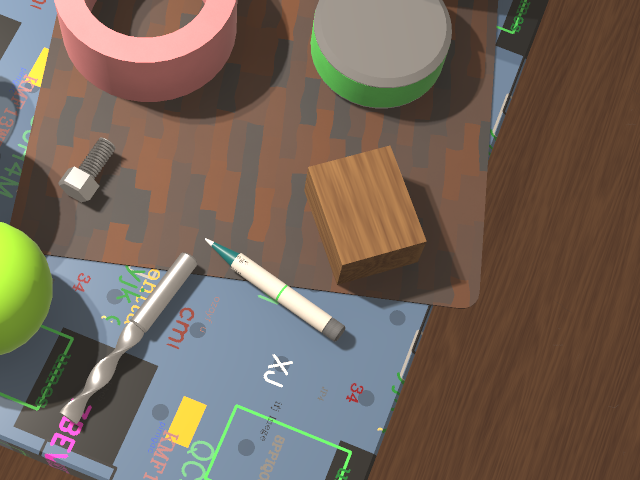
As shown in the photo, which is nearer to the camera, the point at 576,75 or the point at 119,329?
the point at 119,329

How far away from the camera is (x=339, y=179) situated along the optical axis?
0.696 metres

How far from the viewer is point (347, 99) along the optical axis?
0.747 m

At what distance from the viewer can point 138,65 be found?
2.297 feet

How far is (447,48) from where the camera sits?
73.5cm

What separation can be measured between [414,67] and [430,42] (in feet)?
0.067

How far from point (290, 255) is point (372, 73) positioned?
119mm

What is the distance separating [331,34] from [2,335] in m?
0.264

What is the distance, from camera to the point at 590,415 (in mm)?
1328

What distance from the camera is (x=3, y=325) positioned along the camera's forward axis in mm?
629

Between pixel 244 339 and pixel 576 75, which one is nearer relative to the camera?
pixel 244 339

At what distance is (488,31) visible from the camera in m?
0.779

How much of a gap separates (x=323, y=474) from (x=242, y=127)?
0.217 metres

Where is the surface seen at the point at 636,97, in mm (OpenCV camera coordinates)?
(388, -175, 1481)

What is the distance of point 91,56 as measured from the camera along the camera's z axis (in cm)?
70.8

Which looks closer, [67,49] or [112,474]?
[112,474]

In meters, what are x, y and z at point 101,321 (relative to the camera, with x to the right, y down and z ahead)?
(-0.125, 0.047, 0.690)
